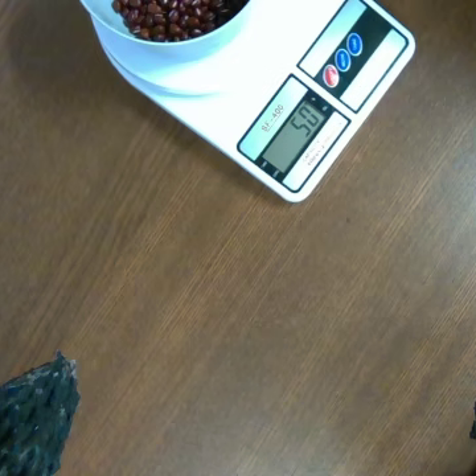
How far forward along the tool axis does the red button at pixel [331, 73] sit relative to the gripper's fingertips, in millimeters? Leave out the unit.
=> 260
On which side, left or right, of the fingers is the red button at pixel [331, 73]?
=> right
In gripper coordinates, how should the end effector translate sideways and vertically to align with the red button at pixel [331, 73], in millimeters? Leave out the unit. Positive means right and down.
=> [34, -43]
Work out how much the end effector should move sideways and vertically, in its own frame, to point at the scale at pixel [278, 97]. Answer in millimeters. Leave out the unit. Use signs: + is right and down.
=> [-4, -28]
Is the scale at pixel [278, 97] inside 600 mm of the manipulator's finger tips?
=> yes
